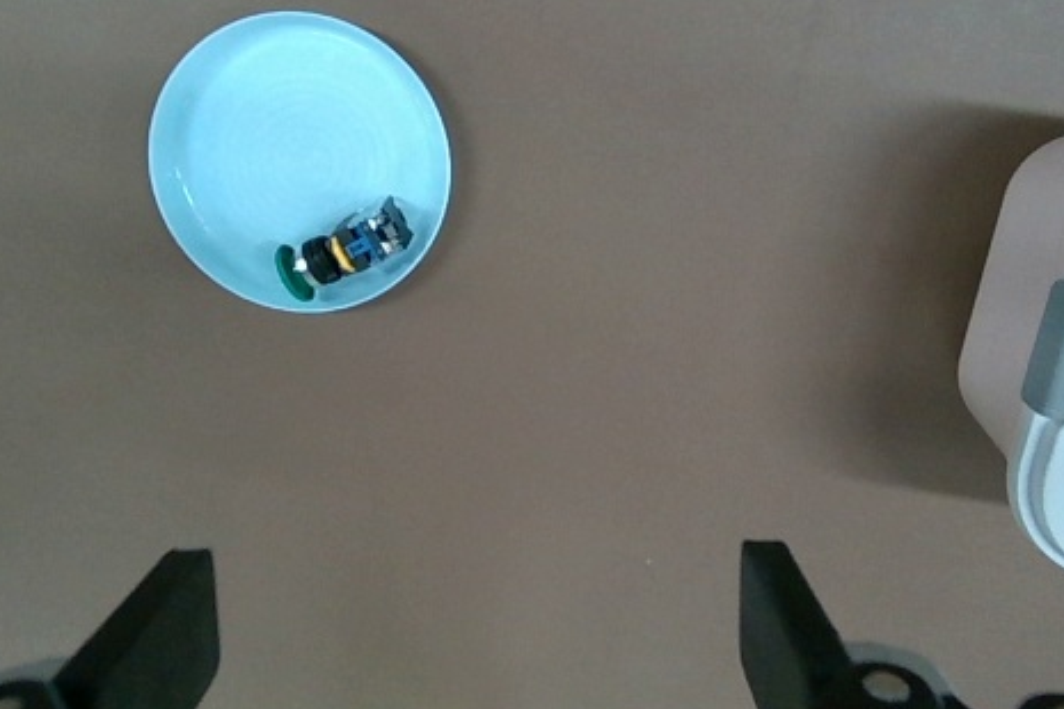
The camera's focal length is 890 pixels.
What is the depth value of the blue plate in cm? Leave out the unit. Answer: 55.0
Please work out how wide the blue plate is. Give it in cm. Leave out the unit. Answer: 18.5
